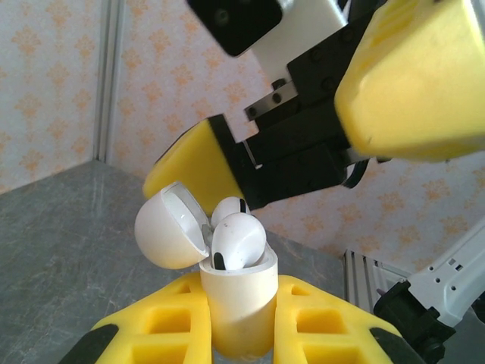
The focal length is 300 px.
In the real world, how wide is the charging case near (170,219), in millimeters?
19 mm.
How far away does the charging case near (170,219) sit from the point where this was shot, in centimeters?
7.0 cm.
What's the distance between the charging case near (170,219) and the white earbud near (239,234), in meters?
0.018 m.
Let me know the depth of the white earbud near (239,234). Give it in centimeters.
7.7 cm.
